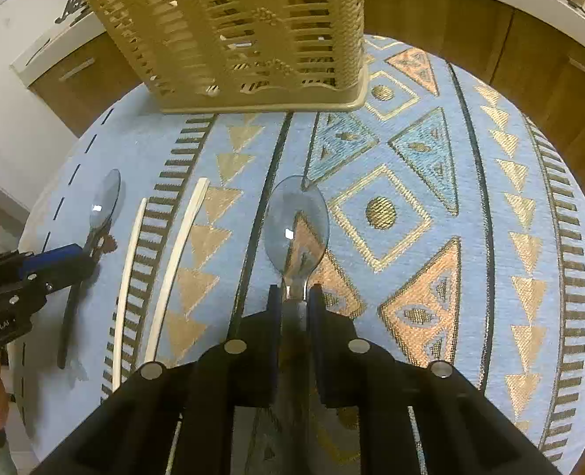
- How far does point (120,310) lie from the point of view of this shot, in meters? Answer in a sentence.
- Relative to the camera, point (120,310) sits at a depth of 0.144 m.
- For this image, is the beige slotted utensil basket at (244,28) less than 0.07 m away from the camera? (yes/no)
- No
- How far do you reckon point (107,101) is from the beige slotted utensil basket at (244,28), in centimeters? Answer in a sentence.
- In the real scene, point (107,101) and the beige slotted utensil basket at (244,28) are separated by 53.3 cm, point to point.
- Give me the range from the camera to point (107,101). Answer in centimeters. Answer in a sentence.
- From where the picture was taken, point (107,101) is about 44.2 cm away.
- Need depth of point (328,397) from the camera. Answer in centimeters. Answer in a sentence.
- The depth of point (328,397) is 6.8 cm.
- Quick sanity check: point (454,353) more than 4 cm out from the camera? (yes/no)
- Yes
